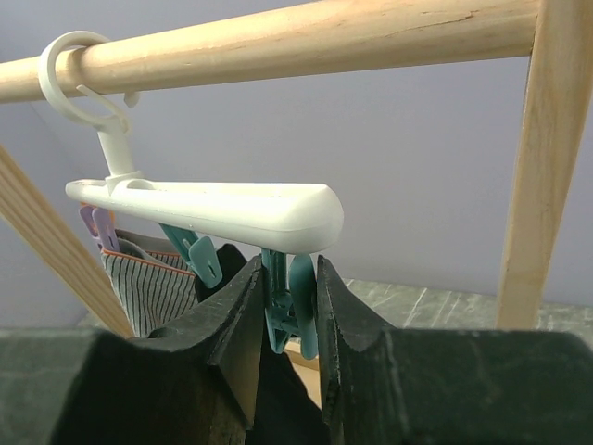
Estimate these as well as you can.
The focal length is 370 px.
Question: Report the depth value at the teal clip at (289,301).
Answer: About 14.0 centimeters

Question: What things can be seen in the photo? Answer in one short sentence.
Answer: A wooden rack, a white hanger with coloured clips, a striped cloth item, a dark cloth item and black gripper fingers are in view.

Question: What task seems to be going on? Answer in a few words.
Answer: Handling a clip on a hanger

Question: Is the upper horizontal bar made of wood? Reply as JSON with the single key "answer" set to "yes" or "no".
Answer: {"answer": "yes"}

